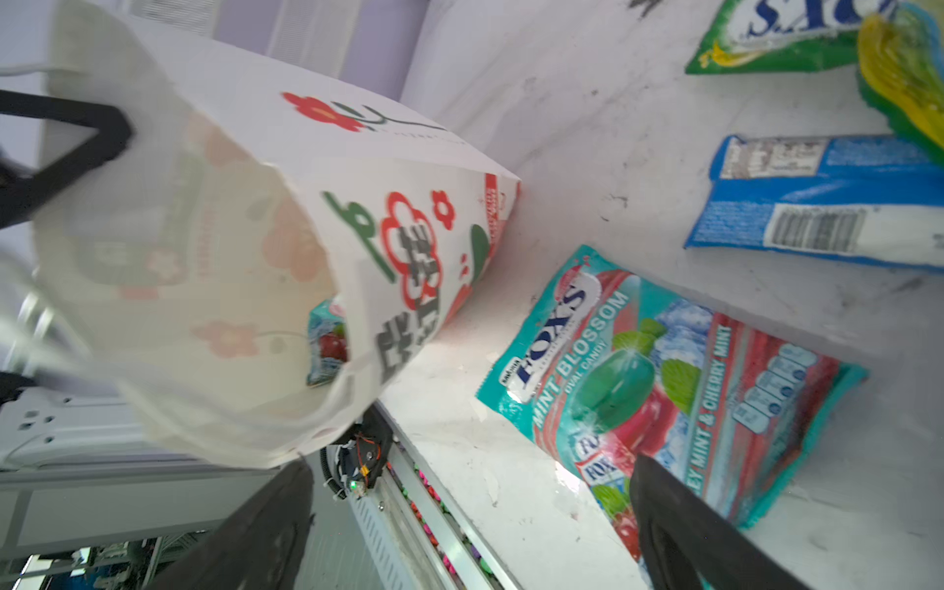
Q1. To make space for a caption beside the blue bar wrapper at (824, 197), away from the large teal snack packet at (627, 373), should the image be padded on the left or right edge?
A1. right

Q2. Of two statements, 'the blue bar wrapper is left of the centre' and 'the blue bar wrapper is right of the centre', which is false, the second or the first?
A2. the first

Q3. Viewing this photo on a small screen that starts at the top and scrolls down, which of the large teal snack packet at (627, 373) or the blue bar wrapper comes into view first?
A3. the blue bar wrapper

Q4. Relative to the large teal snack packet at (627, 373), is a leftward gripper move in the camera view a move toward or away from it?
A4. away from

